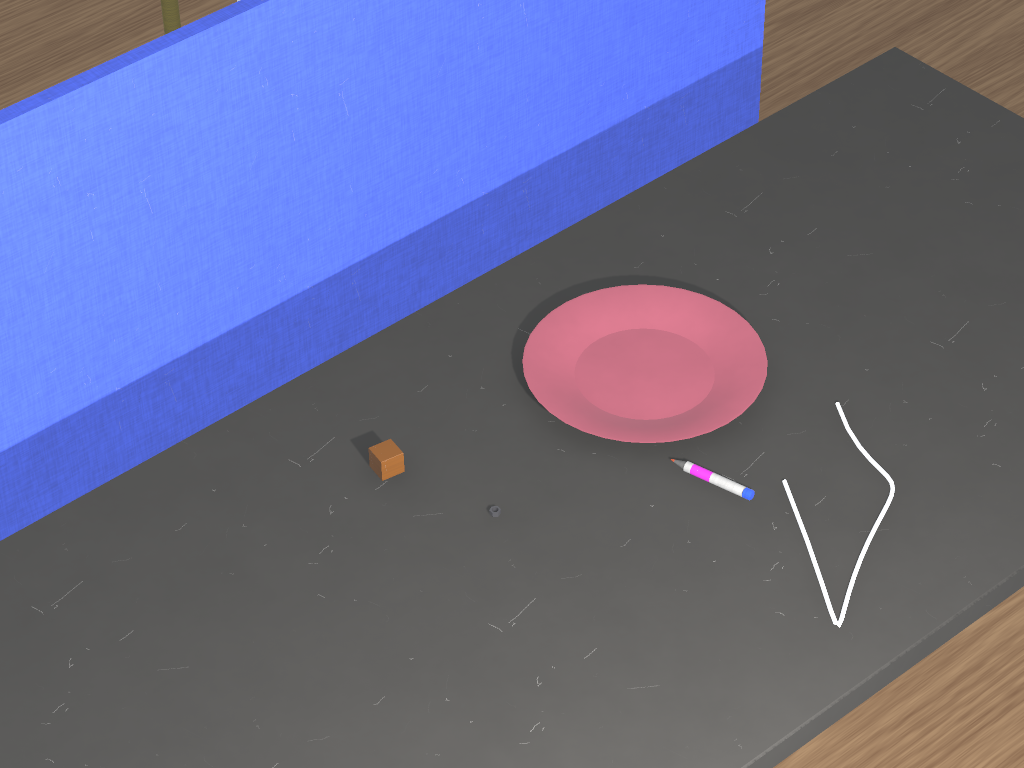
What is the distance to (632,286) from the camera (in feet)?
8.94

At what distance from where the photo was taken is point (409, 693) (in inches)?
91.79

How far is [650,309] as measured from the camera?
2.71 m

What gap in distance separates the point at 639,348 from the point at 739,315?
0.353ft

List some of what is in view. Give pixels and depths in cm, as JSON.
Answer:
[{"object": "pen", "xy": [715, 479], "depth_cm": 252.1}, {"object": "plate", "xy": [645, 363], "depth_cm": 265.8}]

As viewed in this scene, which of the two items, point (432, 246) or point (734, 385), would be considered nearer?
point (734, 385)

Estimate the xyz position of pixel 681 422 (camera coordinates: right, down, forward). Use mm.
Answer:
(164, 37, 2582)

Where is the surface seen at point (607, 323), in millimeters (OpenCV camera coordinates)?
(97, -61, 2700)

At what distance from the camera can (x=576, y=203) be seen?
10.480 feet

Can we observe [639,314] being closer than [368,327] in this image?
Yes

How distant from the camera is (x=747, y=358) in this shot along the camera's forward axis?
2.65 meters

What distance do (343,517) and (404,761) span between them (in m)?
0.31

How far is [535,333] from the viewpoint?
2.67 meters

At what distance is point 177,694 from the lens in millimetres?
2334

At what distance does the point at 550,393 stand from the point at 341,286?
45.0 cm

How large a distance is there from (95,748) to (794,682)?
1.999ft

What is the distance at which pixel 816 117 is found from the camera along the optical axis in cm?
298.1
